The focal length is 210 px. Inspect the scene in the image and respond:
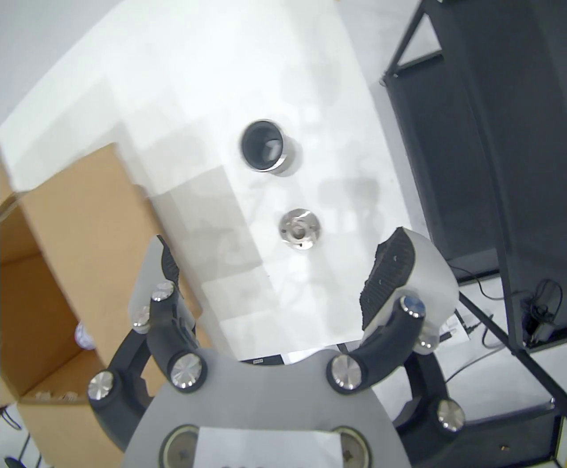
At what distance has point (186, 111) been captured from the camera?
0.287 metres

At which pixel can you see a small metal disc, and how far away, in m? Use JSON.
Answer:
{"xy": [300, 230], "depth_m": 0.292}

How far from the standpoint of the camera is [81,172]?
6.26 inches

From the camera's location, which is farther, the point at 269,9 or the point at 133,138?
the point at 133,138

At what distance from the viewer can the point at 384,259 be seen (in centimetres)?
9.4

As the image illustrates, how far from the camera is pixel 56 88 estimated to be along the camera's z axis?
331 millimetres

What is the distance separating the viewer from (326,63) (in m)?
0.241

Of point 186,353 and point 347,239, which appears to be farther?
point 347,239

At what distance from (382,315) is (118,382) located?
3.65 inches

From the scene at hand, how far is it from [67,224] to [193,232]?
0.540 ft

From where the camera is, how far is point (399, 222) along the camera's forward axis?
0.267m

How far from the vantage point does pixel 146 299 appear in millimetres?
83

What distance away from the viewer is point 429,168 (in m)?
0.709

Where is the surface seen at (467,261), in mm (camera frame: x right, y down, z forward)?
(669, 132, 716)

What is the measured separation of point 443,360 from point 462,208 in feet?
2.252

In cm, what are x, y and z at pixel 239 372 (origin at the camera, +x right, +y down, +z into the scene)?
(-1.1, 4.1, 5.7)

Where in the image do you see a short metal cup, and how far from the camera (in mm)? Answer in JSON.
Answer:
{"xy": [266, 148], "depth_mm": 252}

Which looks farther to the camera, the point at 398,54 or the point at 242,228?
the point at 398,54

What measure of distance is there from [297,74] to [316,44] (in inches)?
1.56
